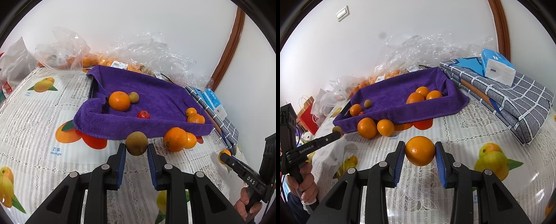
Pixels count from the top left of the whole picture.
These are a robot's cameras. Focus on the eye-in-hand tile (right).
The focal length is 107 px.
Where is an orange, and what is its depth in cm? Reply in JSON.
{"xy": [420, 150], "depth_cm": 10.4}
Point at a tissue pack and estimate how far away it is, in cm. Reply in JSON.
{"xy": [498, 66], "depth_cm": 19.0}
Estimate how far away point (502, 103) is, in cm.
13.9
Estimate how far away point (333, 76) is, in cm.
51.2
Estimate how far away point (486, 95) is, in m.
0.175
